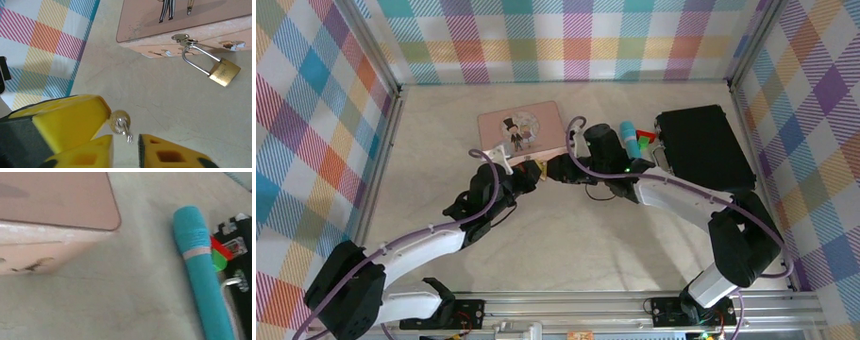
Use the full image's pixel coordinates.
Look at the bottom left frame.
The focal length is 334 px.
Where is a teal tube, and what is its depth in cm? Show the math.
Location: (205, 290)
Edge pixels: (192, 291), (220, 284)
Apparent span = √((220 - 192)² + (291 - 284)²) = 29 px
Actual span ≈ 3.7 cm
Depth = focal length × actual span / apparent span = 334 × 3.7 / 29 = 42.6 cm
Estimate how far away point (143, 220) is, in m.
0.420
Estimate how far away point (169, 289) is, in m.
0.403
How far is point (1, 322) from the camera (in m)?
0.238
